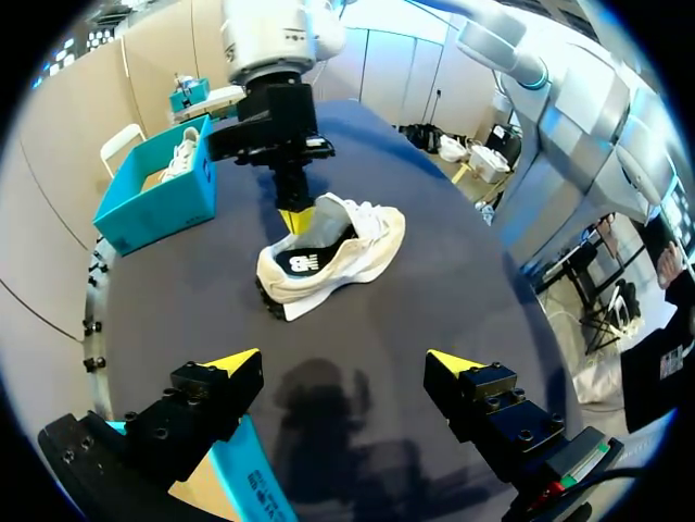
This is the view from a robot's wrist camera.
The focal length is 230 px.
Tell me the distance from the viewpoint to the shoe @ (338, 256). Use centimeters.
30.7 cm.
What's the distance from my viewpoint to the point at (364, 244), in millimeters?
326 mm.
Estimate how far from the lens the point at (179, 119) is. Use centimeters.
120.6 cm.
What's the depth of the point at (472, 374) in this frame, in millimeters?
73 mm.
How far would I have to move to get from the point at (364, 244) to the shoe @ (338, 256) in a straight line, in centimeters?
4.5 cm.
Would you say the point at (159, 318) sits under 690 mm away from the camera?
Yes.
